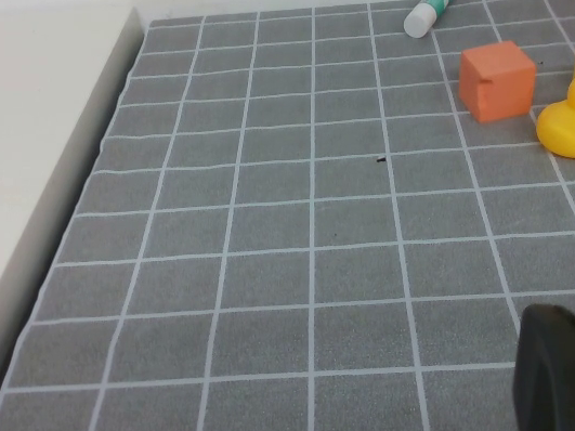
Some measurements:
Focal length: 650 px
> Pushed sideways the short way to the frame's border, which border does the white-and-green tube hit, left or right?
right
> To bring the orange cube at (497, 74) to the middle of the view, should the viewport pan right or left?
right
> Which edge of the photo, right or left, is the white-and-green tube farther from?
left
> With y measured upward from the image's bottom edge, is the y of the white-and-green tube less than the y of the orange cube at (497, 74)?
no
